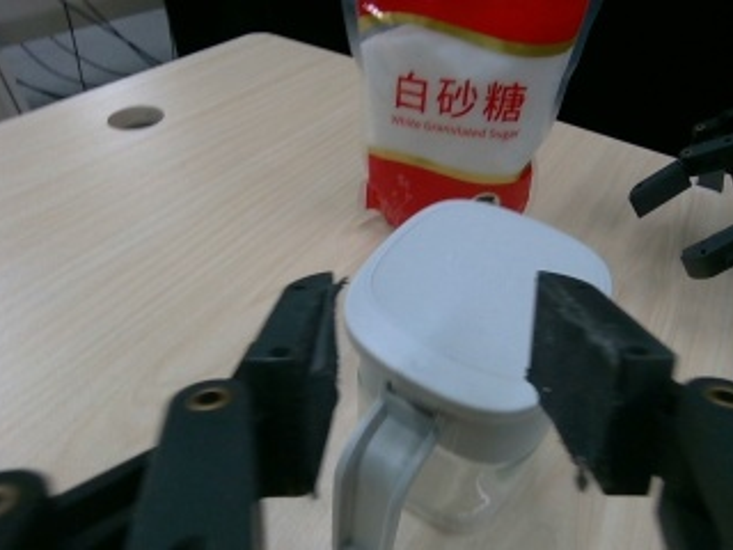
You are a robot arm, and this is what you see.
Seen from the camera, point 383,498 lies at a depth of 14.9 cm.
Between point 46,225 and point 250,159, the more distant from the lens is point 250,159.
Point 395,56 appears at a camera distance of 26.4 cm.
